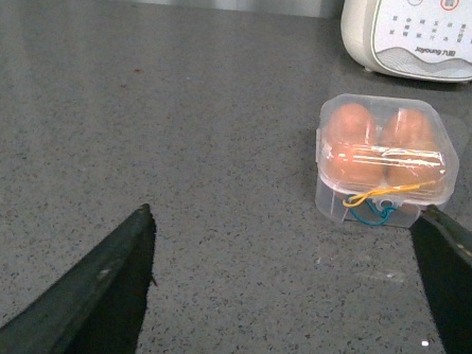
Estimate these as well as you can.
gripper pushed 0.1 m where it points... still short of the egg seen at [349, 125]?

Yes

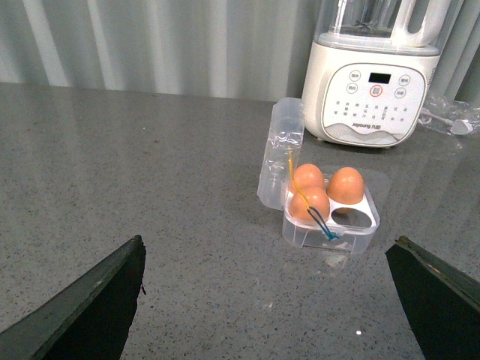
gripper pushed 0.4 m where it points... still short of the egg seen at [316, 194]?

No

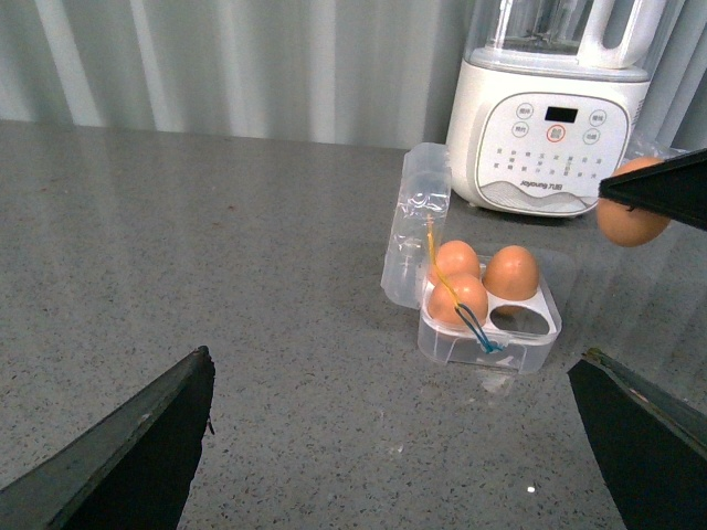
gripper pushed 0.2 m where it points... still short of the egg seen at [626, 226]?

No

